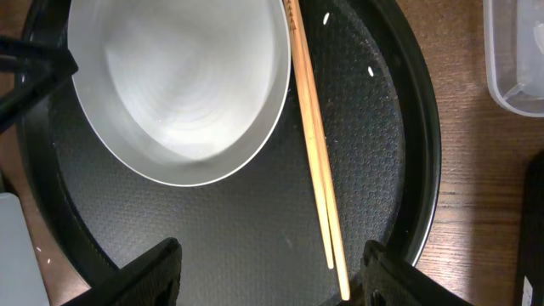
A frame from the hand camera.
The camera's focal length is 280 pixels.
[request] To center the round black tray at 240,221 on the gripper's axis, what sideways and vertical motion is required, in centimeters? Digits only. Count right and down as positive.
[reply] [-2.4, 7.5]
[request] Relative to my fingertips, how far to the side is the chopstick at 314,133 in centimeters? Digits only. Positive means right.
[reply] 2.9
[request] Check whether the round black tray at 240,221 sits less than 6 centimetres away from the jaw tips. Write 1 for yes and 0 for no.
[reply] 0
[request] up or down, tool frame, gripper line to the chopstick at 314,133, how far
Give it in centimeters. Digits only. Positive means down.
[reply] -0.7
